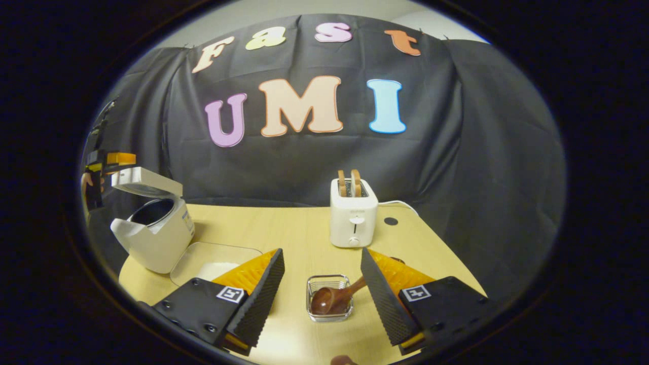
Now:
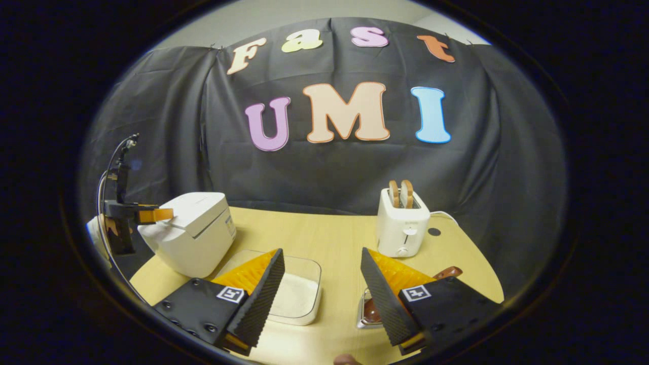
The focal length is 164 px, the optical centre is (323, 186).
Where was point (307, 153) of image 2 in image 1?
[262, 147]
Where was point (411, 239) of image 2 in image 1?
[360, 228]
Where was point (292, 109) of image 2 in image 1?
[248, 105]
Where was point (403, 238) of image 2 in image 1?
[352, 227]
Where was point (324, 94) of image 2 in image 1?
[279, 89]
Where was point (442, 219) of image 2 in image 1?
[399, 208]
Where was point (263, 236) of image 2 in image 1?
[222, 231]
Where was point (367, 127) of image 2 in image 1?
[319, 120]
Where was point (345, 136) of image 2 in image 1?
[298, 129]
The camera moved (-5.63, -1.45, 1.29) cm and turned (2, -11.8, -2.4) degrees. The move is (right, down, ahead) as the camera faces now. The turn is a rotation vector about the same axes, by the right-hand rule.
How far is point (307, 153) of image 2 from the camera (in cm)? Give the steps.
Match in image 1: (262, 147)
Lens distortion: too large to triangulate
Depth by eye ~ 75.9 cm
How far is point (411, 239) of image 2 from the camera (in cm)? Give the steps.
Match in image 1: (360, 228)
Lens distortion: too large to triangulate
Depth by eye ~ 36.8 cm
